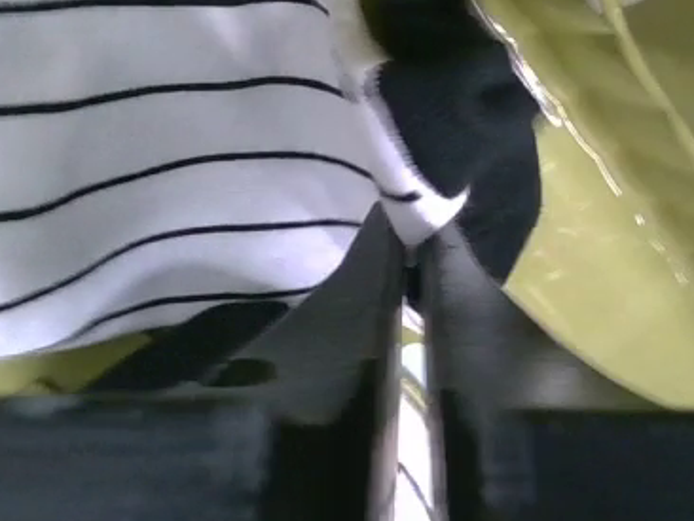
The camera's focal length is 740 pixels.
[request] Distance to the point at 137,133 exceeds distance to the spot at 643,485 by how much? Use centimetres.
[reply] around 10.0 cm
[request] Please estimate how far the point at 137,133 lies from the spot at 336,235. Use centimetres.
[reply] around 3.9 cm
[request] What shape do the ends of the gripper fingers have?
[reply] The gripper fingers taper to narrow, pointed tips.
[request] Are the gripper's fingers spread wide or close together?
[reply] They are close together, with only a narrow gap between them.
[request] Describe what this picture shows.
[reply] A dark two-fingered gripper is reaching toward white fabric with thin black stripes, with black material next to it and a shiny yellow-green surface around them.
